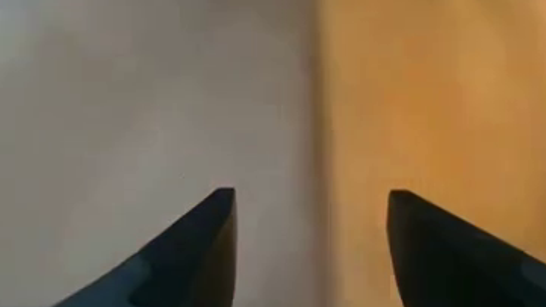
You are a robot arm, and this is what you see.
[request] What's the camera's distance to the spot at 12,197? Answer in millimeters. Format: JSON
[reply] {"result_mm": 131}
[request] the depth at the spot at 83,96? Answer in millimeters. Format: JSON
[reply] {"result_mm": 147}
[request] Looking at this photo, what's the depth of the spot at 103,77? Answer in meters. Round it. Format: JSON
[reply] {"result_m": 0.15}
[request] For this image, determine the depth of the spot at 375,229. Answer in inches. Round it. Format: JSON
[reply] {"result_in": 6}
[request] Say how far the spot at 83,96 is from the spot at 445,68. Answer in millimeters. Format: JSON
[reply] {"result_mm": 126}
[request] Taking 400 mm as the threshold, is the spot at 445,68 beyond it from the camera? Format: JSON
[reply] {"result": false}
